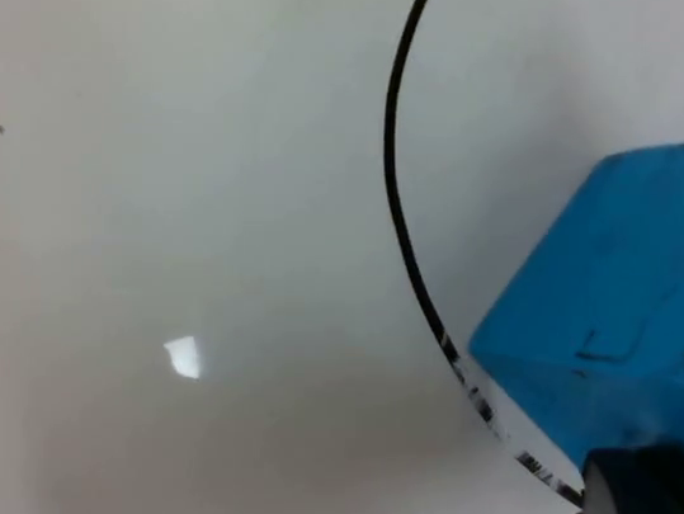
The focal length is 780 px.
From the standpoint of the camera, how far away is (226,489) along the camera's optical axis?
13.1 centimetres

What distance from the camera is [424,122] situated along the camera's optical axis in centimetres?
14.9

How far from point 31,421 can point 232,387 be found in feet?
0.106

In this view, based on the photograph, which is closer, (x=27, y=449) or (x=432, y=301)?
(x=27, y=449)

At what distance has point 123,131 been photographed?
0.123 meters

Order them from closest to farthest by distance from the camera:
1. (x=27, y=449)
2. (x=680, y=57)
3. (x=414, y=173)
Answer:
(x=27, y=449) → (x=414, y=173) → (x=680, y=57)

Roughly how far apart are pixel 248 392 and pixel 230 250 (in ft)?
0.081

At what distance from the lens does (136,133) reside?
12.4 centimetres

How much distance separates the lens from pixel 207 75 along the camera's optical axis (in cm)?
13.0

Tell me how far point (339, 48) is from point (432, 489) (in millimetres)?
84

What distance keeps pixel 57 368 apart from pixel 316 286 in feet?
0.149

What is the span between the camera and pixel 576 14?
168 millimetres

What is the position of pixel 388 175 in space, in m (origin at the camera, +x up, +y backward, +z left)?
(0.015, -0.145, -0.009)

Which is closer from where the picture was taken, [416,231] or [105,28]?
[105,28]

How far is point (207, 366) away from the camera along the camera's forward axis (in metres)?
0.129

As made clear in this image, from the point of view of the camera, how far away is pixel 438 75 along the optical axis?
15.1cm

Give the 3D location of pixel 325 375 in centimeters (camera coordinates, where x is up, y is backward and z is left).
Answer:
(-2.1, -13.9, 0.3)
